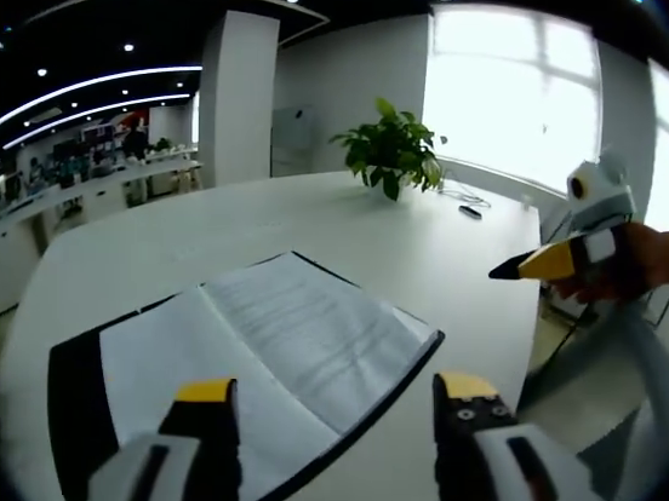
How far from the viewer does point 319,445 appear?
162 mm

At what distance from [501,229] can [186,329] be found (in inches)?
37.29

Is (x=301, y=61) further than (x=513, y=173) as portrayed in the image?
Yes

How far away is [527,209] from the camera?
49.20 inches

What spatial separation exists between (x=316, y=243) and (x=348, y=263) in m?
0.099

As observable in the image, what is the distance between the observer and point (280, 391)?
0.687ft

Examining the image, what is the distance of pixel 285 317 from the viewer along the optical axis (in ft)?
1.003

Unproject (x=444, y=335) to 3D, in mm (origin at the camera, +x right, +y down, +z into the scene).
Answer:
(146, 112, 302)

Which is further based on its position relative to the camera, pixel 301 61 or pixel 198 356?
pixel 301 61

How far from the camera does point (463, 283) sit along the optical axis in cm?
42.3

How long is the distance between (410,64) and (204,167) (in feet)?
8.498

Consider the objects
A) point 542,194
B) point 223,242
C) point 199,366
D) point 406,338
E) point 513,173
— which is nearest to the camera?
point 199,366

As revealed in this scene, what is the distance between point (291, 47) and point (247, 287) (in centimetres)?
428.2

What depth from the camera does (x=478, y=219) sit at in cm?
84.5

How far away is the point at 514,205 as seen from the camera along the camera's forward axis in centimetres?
131.6

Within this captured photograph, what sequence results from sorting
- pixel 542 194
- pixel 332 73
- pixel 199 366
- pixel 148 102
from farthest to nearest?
pixel 148 102 > pixel 332 73 > pixel 542 194 > pixel 199 366

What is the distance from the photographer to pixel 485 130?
1.876m

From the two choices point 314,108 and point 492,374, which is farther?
point 314,108

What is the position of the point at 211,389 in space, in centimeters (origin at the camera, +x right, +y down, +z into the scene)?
(-5.0, 5.5, 8.3)

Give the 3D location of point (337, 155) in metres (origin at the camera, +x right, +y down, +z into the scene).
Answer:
(0.037, -1.194, 3.048)

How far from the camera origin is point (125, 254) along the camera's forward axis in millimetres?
433

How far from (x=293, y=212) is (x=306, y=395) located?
1.876 feet

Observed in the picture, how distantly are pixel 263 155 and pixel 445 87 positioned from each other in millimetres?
2196
